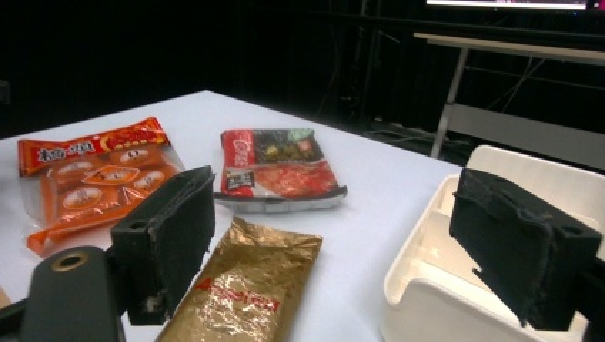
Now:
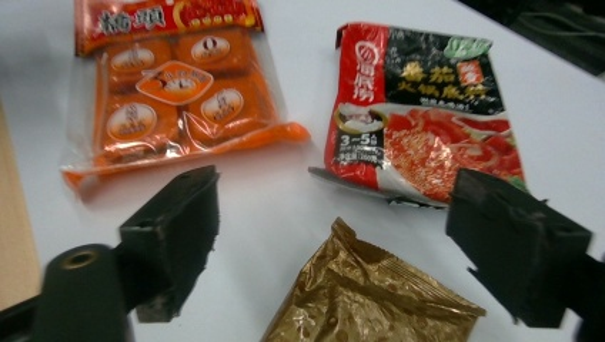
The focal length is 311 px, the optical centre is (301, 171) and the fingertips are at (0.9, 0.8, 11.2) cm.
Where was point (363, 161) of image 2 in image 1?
[243, 186]
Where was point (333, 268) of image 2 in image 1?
[235, 243]
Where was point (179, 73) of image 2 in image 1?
[112, 171]
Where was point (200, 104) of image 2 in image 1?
[133, 183]
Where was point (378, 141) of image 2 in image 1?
[250, 176]
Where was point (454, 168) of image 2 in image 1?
[295, 181]
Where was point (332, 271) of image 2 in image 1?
[235, 244]
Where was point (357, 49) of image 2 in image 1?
[234, 143]
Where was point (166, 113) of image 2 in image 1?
[108, 190]
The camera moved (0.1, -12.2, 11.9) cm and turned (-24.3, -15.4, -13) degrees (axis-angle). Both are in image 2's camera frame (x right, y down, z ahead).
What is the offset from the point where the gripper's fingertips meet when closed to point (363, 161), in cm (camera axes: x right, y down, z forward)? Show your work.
In image 1: (243, 186)
Lens distortion: small
With the camera's turn undone = (243, 186) rotated by (24.3, 15.4, 13) degrees = (341, 45)
Parallax in y = 45 - 161 = -116 px
Pixels from centre = 45 - 171 = -126 px
Depth = (focal length · move down - pixels from centre · move ahead) / parallax = (311 · (-12.2) - (-126) · 11.9) / (-116) = (-3794.2 - (-1499.4)) / (-116) = -2294.8 / (-116) = 19.8 cm
Right of the camera = (x - centre x) · depth / focal length = (363 - 301) · 19.8 / 311 = 3.9 cm
Down from the camera = (y - centre y) · depth / focal length = (161 - 171) · 19.8 / 311 = -0.6 cm
From the fingertips = (right, down, depth) - fingertips = (3.9, -0.6, 19.8) - (0.9, 0.8, 11.2) = (3.0, -1.4, 8.6) cm
Between the fingers? no
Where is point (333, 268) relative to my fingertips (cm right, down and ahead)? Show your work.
In image 1: (235, 243)
Lens distortion: small
With the camera's turn undone = (235, 243) rotated by (24.3, 15.4, 13) degrees = (321, 102)
Parallax in y = 102 - 268 = -166 px
Pixels from centre = 102 - 171 = -69 px
Depth = (focal length · move down - pixels from centre · move ahead) / parallax = (311 · (-12.2) - (-69) · 11.9) / (-166) = (-3794.2 - (-821.1)) / (-166) = -2973.1 / (-166) = 17.9 cm
Right of the camera = (x - centre x) · depth / focal length = (333 - 301) · 17.9 / 311 = 1.8 cm
Down from the camera = (y - centre y) · depth / focal length = (268 - 171) · 17.9 / 311 = 5.6 cm
From the fingertips = (right, down, depth) - fingertips = (1.8, 5.6, 17.9) - (0.9, 0.8, 11.2) = (0.9, 4.8, 6.7) cm
Between the fingers? no
